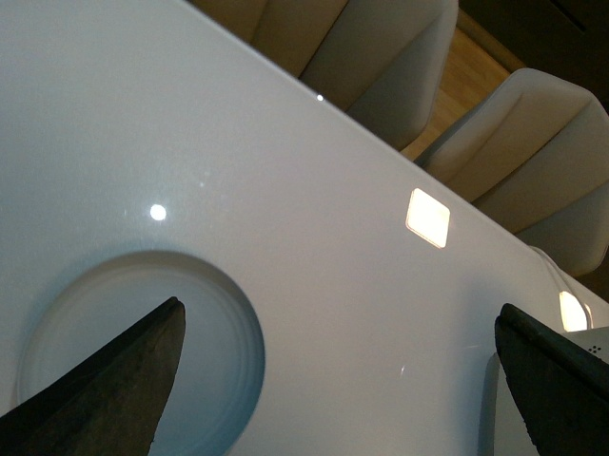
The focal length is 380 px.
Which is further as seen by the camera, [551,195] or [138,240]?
[551,195]

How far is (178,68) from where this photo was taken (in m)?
0.510

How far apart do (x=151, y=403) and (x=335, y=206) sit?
460 mm

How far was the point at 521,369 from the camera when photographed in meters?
0.089

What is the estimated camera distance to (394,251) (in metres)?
0.546

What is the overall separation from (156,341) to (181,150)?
40.9 centimetres

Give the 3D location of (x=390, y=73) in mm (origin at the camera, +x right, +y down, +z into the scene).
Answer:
(157, -291, 686)

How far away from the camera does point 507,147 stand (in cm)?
73.6

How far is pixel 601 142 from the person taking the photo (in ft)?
2.302

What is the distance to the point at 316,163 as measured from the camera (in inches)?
21.65

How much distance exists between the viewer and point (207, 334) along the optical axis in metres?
0.370

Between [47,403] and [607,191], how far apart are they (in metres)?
0.921

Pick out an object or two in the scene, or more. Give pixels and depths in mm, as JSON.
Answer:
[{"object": "plate", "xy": [195, 332], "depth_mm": 365}]

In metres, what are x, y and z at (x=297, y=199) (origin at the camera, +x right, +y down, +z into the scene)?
(-0.009, -0.046, 0.505)

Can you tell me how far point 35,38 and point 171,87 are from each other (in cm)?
15.2

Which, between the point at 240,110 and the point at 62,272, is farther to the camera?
the point at 240,110

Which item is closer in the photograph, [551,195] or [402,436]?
[402,436]

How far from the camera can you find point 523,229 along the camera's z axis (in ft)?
2.674
